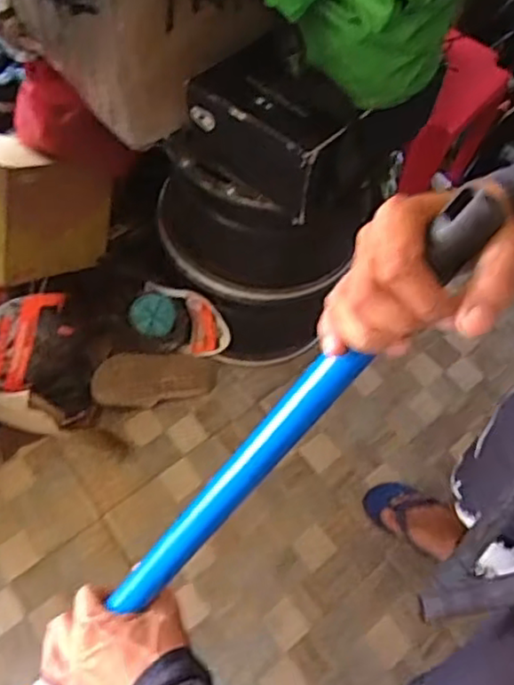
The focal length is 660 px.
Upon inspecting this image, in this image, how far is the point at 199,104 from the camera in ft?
3.145

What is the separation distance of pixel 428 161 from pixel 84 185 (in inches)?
29.64

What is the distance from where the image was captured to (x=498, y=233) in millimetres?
362

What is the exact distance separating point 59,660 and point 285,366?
3.342 ft

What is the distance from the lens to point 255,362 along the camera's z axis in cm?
149.7

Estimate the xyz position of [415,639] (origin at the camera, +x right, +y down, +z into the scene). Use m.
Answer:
(0.284, 0.526, 1.274)

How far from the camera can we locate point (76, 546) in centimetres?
129.7

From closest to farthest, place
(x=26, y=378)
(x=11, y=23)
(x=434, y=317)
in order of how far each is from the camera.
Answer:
(x=434, y=317), (x=11, y=23), (x=26, y=378)

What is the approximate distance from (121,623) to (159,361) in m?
0.924

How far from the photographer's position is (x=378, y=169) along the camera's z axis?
1.052 m

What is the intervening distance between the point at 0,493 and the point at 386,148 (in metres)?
0.976

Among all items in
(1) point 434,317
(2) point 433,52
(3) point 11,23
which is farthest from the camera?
(3) point 11,23

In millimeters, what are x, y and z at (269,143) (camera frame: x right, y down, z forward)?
(18, -285, 912)

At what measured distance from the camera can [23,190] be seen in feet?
3.974

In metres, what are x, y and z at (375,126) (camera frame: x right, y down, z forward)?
(0.177, -0.323, 0.955)

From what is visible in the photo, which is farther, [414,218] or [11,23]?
[11,23]

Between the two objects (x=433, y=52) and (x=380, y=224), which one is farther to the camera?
(x=433, y=52)

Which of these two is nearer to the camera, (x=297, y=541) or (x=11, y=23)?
(x=11, y=23)

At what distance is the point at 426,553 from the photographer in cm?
136.2

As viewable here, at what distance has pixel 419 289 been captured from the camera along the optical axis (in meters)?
0.353

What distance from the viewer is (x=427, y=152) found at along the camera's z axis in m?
1.413

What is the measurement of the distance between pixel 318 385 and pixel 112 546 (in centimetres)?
100.4

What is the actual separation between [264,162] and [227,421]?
652 millimetres
